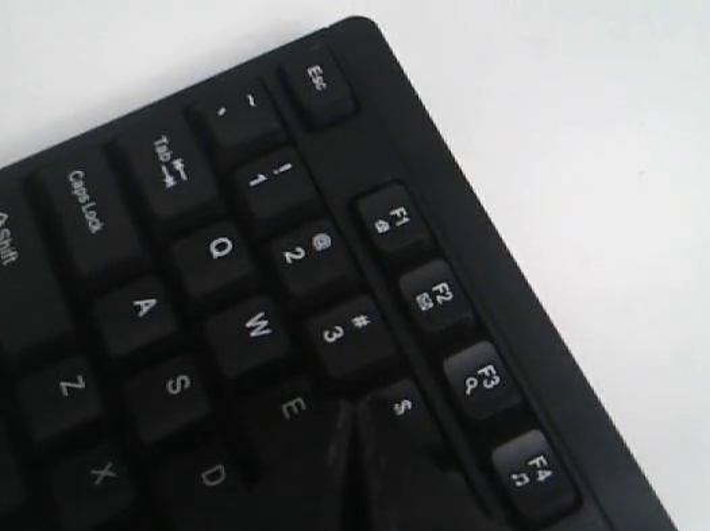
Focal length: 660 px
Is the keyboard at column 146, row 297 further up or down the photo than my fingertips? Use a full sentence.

In the photo, the keyboard at column 146, row 297 appears further up.

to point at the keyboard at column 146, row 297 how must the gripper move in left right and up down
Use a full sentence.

To aim the arm at the keyboard, jog it 4.2cm left and 2.6cm up.

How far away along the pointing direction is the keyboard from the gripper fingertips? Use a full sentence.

The remaining forward travel before the fingers are even with the keyboard is 2.8cm.

